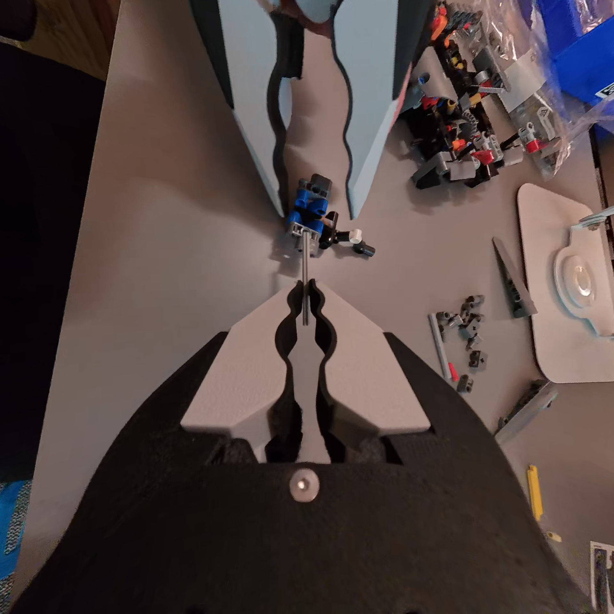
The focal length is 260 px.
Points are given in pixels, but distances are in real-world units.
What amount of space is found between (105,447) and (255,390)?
117 millimetres

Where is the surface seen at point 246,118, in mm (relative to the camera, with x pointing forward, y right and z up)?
(136, -32, 99)

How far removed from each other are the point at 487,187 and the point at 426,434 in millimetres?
317

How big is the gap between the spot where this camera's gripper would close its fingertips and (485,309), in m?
0.199

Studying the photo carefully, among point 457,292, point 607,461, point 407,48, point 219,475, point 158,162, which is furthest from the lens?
point 607,461

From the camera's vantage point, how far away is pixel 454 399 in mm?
71

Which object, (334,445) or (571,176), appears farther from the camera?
(571,176)

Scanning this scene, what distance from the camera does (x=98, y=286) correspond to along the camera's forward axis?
14.0 cm

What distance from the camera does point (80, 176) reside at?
0.811 feet

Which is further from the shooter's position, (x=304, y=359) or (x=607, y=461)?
(x=607, y=461)

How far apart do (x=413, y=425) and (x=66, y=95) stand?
39.9 cm

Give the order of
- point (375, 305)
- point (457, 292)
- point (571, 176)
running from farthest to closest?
1. point (571, 176)
2. point (457, 292)
3. point (375, 305)

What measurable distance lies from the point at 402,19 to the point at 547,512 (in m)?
0.381

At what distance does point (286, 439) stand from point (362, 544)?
132 millimetres

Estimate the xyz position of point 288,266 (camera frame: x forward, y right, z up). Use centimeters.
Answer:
(18.3, -1.3, 2.9)

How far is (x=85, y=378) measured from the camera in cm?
13.3

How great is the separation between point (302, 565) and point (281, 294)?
9.0 cm

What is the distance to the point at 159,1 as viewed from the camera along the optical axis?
176 millimetres

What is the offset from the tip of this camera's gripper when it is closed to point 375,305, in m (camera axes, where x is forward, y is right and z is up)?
(0.052, 0.054, -0.014)

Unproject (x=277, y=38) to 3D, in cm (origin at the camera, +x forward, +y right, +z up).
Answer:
(11.2, -1.3, 11.7)

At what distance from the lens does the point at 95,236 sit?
0.143 meters

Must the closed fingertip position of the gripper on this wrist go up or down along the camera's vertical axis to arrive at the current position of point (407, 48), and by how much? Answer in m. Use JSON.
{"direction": "up", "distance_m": 0.090}

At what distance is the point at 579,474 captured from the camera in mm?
264

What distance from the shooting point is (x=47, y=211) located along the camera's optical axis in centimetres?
14.8

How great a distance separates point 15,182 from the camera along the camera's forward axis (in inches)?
5.81

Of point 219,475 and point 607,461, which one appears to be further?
point 607,461

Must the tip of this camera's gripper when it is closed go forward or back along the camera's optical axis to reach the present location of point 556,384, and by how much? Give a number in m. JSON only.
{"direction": "forward", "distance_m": 0.120}
